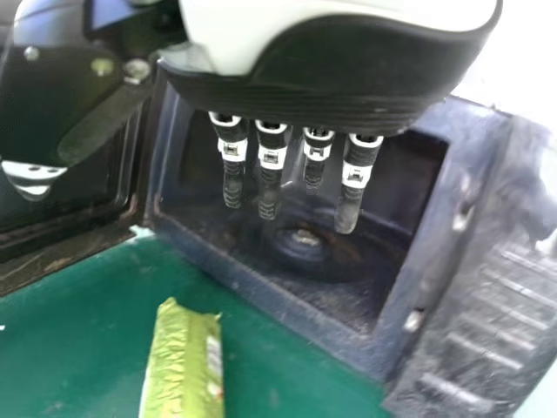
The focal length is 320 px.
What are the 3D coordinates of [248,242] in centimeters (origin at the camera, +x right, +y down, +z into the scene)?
(-5.2, 6.6, 38.3)

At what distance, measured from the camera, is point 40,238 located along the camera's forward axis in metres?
0.243

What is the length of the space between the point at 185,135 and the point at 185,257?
5.99 inches

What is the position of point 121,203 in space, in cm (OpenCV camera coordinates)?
(-19.9, 1.7, 34.2)

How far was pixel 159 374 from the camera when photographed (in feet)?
0.552

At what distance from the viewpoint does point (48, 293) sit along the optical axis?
0.234m

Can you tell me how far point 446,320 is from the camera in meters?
0.191

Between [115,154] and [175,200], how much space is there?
0.111 meters

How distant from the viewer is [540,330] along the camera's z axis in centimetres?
15.6

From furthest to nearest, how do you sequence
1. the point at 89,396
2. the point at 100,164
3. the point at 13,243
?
the point at 100,164
the point at 13,243
the point at 89,396

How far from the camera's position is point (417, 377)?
0.203 m

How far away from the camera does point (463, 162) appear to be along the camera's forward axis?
0.203 meters

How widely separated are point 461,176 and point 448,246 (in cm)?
5.2

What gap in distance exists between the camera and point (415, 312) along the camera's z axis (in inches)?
9.11

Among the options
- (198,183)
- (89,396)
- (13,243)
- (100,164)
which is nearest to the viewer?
(89,396)

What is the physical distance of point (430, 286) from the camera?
0.735 ft

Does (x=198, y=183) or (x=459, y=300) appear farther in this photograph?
(x=198, y=183)

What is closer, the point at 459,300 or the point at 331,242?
the point at 459,300

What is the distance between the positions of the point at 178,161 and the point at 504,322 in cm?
38.4

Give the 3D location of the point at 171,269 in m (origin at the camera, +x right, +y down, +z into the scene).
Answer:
(-0.138, 0.093, 0.344)

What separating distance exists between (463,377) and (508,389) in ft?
0.123

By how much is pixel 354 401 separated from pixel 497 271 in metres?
0.165
